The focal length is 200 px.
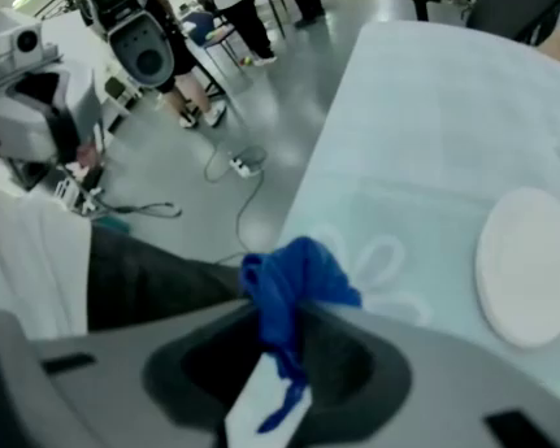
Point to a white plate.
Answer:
(530, 265)

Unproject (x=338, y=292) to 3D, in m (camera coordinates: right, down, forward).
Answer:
(0.037, 0.044, 0.120)

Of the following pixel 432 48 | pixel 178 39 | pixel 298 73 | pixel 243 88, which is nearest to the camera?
pixel 432 48

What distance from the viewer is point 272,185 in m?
1.166

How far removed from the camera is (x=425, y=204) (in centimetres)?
18.2

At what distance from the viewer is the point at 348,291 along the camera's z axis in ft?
0.406

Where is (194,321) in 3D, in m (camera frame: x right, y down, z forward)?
(-0.037, 0.043, 0.077)

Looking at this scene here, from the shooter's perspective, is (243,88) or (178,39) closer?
(178,39)

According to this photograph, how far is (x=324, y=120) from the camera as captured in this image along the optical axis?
1.205m

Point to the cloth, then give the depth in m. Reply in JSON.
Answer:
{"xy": [294, 275], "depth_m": 0.113}

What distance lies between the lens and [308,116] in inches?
49.66

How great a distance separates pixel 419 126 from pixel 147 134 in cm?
285.0

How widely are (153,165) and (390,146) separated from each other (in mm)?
2135

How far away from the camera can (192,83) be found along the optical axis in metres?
1.221

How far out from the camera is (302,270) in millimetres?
115

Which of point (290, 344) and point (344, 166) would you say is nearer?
point (290, 344)

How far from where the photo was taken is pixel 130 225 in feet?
5.156

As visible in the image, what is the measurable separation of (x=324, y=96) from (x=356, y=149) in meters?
1.379

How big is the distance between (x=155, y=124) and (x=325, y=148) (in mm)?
2762
